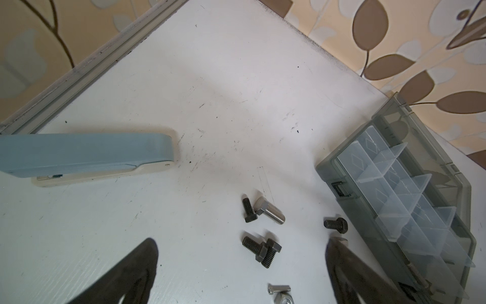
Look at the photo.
The black hex-head screw seen at x=274, y=247 — how far ahead of the fingertips along the approach axis in inches? Answer: 3.8 inches
tool tip to the silver bolt seen at x=264, y=207, distance please
In inches, please. Answer: 6.5 inches
How far off are the gripper fingertips from the short black bolt seen at x=338, y=225 in inches? Answer: 10.4 inches
